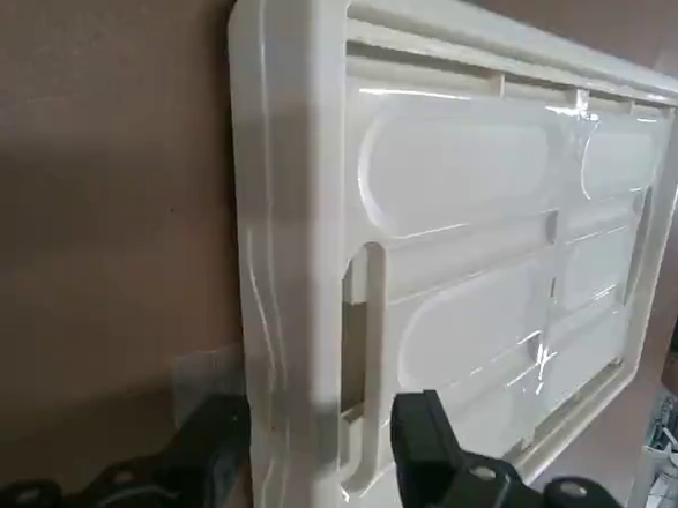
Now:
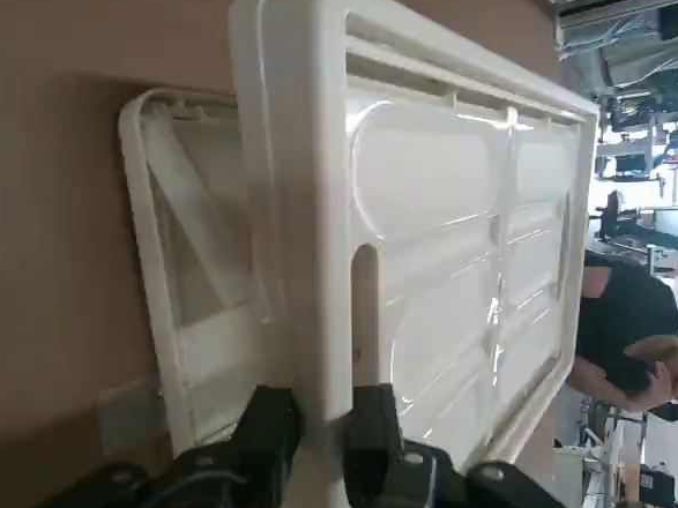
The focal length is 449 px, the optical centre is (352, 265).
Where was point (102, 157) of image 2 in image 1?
[203, 65]
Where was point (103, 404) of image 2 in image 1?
[177, 372]
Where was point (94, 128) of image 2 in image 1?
[196, 24]
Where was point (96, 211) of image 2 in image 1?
[189, 137]
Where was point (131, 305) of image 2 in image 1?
[219, 259]
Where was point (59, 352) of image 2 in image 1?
[132, 308]
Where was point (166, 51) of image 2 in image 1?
out of view
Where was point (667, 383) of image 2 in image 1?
out of view
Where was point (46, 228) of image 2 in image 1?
[127, 152]
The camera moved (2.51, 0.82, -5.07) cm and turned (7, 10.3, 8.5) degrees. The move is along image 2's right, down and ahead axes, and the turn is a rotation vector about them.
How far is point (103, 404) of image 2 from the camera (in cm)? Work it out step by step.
Same point in image 1: (177, 372)
Lens distortion: small
Corrected for the turn = (177, 372) rotated by (-7, -10.3, -8.5) degrees = (91, 480)
Disparity in y = 480 − 404 = 76 px
Pixels from centre = 480 − 265 = 215 px
Depth = (focal length × move down − pixels from centre × move ahead) / disparity = (449 × 0.82 − 215 × (-5.07)) / 76 = (368.18 − (-1090.05)) / 76 = 1458.23 / 76 = 19.2 cm
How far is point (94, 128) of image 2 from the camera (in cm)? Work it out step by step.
Same point in image 1: (196, 24)
Lens distortion: small
Corrected for the turn = (196, 24) rotated by (-7, -10.3, -8.5) degrees = (78, 105)
Disparity in y = 105 − 128 = -23 px
Pixels from centre = 105 − 265 = -160 px
Depth = (focal length × move down − pixels from centre × move ahead) / disparity = (449 × 0.82 − (-160) × (-5.07)) / (-23) = (368.18 − 811.2) / (-23) = -443.02 / (-23) = 19.3 cm
